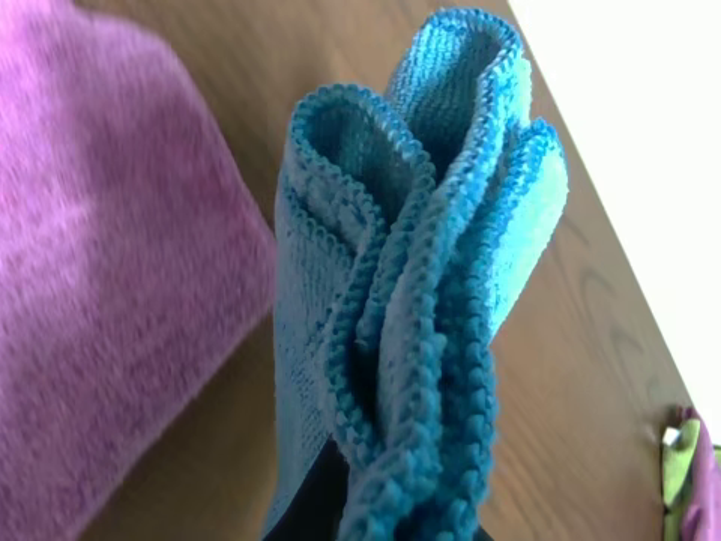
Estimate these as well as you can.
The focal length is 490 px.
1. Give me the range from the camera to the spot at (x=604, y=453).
50.1 cm.
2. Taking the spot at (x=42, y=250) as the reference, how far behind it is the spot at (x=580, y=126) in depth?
35.3 cm.
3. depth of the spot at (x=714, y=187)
50.1 cm.
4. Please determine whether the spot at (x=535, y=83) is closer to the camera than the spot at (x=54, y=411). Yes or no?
No.
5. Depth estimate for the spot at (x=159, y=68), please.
15.7 cm.
